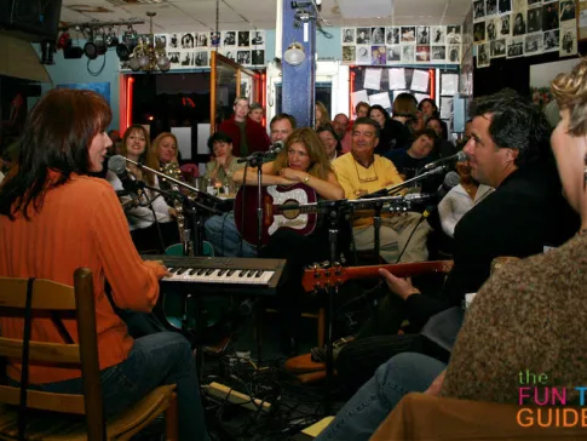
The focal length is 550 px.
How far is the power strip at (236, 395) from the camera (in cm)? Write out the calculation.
Opposite edges: (201, 385), (270, 409)
Real span parallel to the image plane: about 35.4 cm
Span in pixels = sqrt((270 - 201)^2 + (409 - 385)^2) = 73 px
Depth = focal length * real span / span in pixels = 550 * 35.4 / 73 = 266.7 cm
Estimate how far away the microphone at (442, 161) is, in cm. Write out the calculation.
Opposite edges: (423, 170), (465, 155)
Real span parallel to the image plane: about 20.3 cm
Span in pixels = sqrt((465 - 423)^2 + (170 - 155)^2) = 45 px
Depth = focal length * real span / span in pixels = 550 * 20.3 / 45 = 248.1 cm
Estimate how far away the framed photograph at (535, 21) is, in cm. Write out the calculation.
Opposite edges: (534, 8), (534, 31)
Real span parallel to the image plane: about 28.5 cm
Span in pixels = 31 - 8 = 23 px
Depth = focal length * real span / span in pixels = 550 * 28.5 / 23 = 681.5 cm
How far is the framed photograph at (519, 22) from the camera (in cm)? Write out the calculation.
Opposite edges: (519, 12), (519, 35)
Real span parallel to the image plane: about 28.3 cm
Span in pixels = 35 - 12 = 23 px
Depth = focal length * real span / span in pixels = 550 * 28.3 / 23 = 676.7 cm
